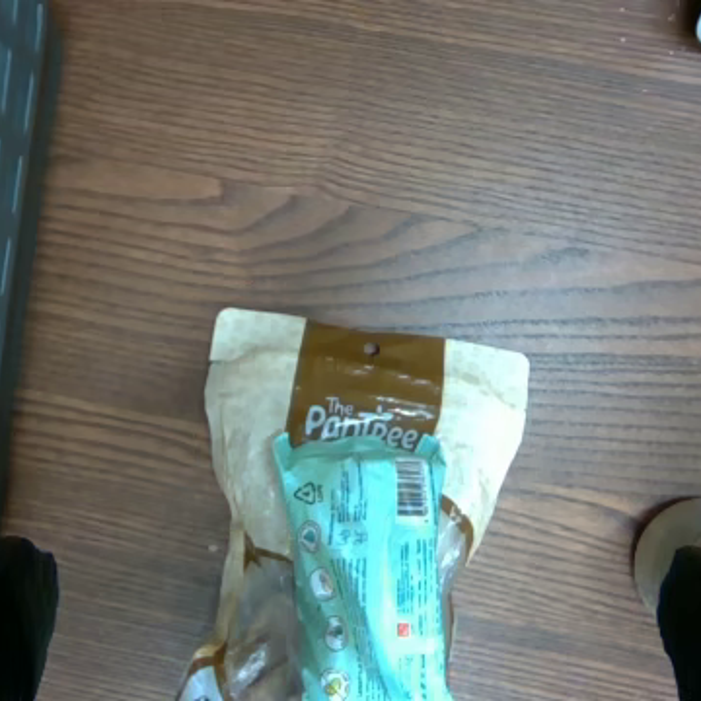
**Question:** Quick one: fingertip distance to the teal packet seen at (363,487)?
**Answer:** 17 centimetres

